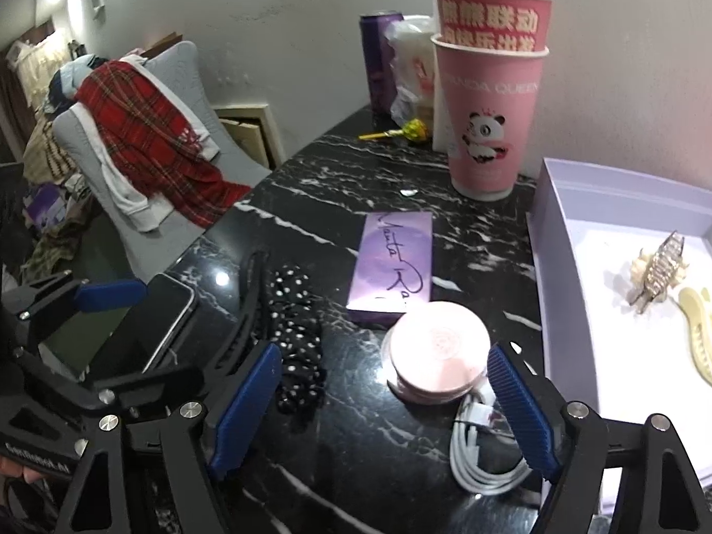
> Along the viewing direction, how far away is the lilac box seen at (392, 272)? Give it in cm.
Looks like 20.4 cm.
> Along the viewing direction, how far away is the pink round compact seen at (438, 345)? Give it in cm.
Looks like 15.0 cm.
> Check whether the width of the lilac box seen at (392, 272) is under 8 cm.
yes
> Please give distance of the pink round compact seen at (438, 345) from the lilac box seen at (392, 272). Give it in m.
It's about 0.067 m.
